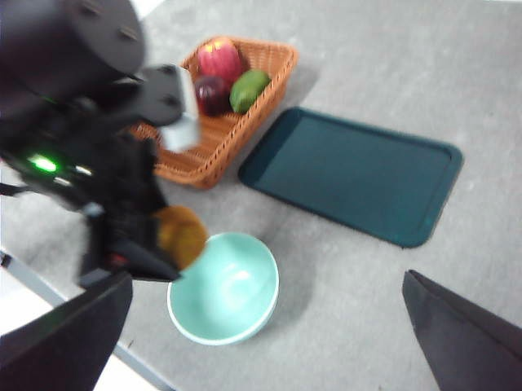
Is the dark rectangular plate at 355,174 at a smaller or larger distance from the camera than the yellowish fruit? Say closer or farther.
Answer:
Farther
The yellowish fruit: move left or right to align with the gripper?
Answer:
Right
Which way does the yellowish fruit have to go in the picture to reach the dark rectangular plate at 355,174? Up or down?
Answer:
Up
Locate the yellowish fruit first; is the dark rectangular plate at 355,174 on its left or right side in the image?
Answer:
Right
